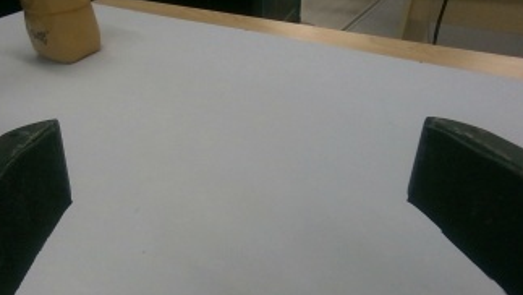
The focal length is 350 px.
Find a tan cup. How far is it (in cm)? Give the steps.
Pixel: (62, 26)
Endpoints: (28, 28), (93, 12)
Apparent size = √((93 - 28)² + (28 - 12)²) = 67 px
Actual size ≈ 7.3 cm
Depth = focal length × actual size / apparent size = 350 × 7.3 / 67 = 38.1 cm
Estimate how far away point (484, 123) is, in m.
0.26
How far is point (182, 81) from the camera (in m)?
0.35
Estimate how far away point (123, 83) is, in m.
0.36
